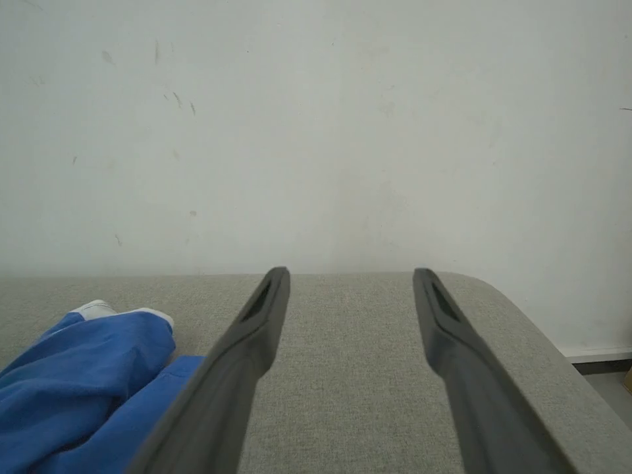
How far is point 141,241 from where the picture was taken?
55.1 cm

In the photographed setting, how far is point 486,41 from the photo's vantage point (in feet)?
1.362

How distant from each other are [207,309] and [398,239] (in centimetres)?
32.6

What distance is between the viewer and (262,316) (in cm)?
8.8

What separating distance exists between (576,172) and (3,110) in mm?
849

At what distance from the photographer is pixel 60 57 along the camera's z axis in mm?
424

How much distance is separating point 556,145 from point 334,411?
1.691ft

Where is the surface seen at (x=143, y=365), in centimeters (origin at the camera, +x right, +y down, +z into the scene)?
(-12.3, 9.2, 24.6)

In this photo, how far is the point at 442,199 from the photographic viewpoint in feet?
1.690

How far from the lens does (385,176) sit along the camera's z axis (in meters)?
0.500

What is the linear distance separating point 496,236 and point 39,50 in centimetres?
71.0

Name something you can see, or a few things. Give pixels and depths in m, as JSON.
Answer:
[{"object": "white wall", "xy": [355, 131], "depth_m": 0.470}]

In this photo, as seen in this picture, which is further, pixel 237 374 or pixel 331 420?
pixel 331 420

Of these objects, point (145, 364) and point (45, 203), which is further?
point (45, 203)

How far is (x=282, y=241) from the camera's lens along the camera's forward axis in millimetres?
550

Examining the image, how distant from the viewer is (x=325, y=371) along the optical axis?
0.276 meters

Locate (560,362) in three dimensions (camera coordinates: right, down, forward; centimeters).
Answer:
(24.1, 12.5, 29.2)
